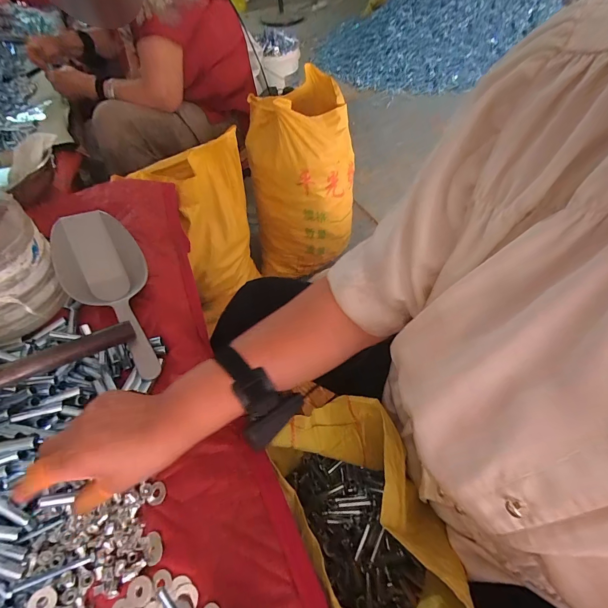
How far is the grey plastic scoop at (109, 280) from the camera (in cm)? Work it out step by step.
Edges: (49, 239), (161, 367)
True size ~ 23.6 cm
Size in the image = sqrt((161 - 49)**2 + (367 - 239)**2) = 170 px
Focal length ~ 340 px
Distance = focal length * true size / size in the image = 340 * 23.6 / 170 = 47.2 cm
